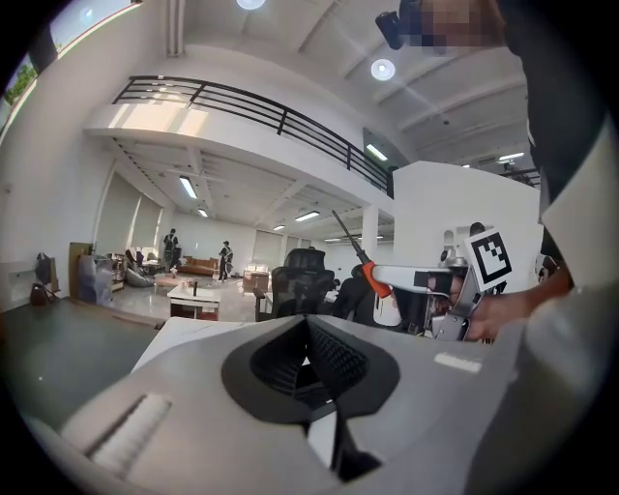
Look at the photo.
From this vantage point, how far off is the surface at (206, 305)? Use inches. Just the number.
57.3

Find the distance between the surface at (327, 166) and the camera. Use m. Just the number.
2.320

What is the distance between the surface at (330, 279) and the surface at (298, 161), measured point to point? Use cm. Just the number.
181.2

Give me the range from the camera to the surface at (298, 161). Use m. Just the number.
2.048

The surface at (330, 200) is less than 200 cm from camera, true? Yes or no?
no

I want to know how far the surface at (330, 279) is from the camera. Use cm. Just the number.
118.3

